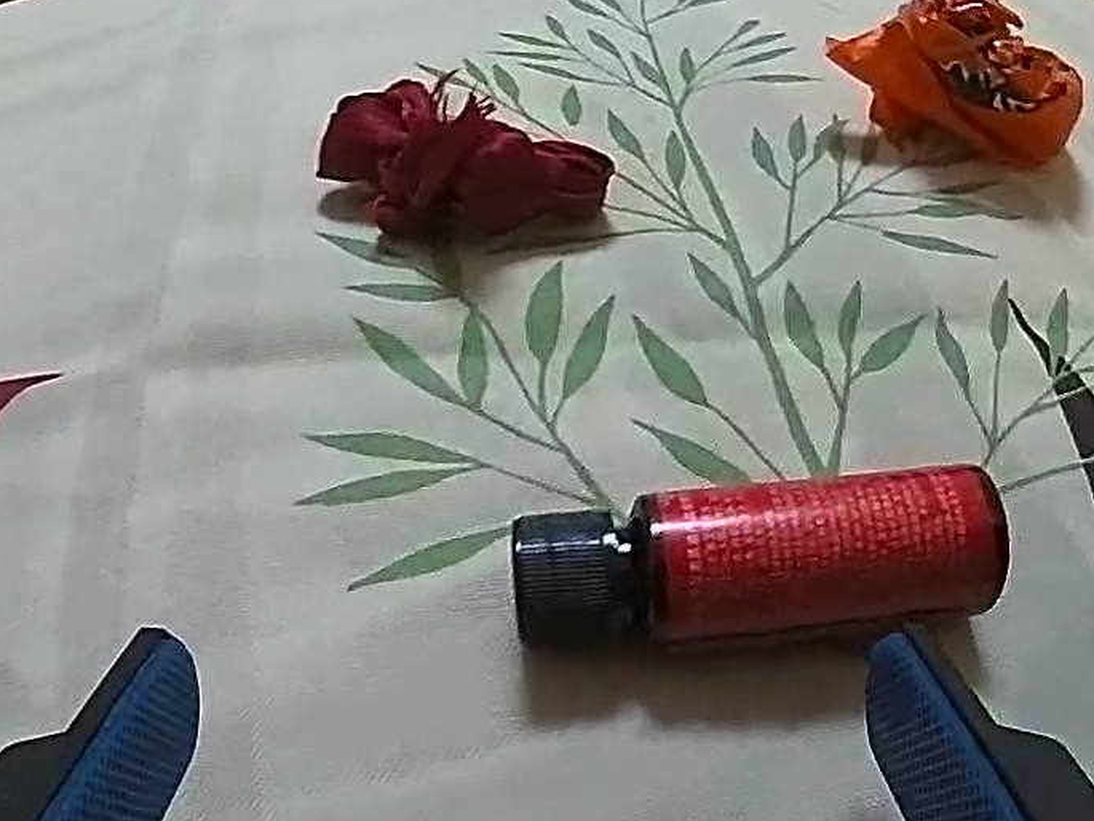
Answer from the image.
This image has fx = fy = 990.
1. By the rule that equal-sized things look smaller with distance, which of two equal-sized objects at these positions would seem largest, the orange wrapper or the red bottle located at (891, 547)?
the red bottle
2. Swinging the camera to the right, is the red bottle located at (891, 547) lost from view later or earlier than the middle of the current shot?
later
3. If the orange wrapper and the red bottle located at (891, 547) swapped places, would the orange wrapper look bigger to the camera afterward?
yes
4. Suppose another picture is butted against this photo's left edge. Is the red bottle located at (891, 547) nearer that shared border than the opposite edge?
no
